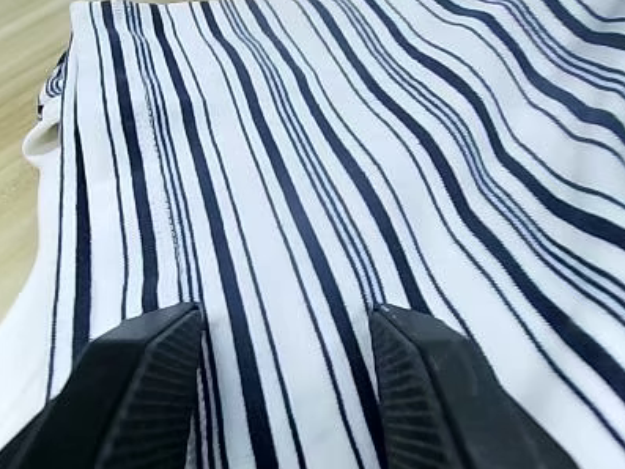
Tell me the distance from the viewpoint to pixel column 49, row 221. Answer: Roughly 5.4 in.
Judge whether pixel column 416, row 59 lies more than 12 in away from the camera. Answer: No.
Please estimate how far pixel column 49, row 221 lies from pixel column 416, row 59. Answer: Roughly 5.0 in.
